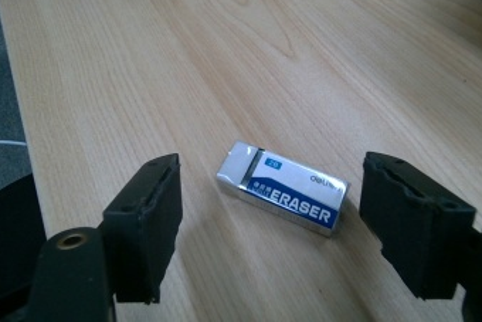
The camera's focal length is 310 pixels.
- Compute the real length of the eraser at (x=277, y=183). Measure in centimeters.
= 4.1
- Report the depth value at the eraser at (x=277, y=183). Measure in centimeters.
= 10.3
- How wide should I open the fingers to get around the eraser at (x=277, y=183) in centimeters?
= 1.9
